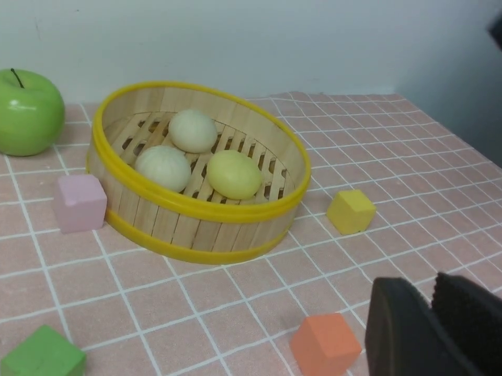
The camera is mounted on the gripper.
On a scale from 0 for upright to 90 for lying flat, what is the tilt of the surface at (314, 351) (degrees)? 1
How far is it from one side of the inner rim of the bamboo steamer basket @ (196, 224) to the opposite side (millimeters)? 214
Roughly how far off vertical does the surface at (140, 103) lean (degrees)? 0
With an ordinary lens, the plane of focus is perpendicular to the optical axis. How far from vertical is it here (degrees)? 34
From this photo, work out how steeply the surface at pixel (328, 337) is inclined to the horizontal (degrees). 1
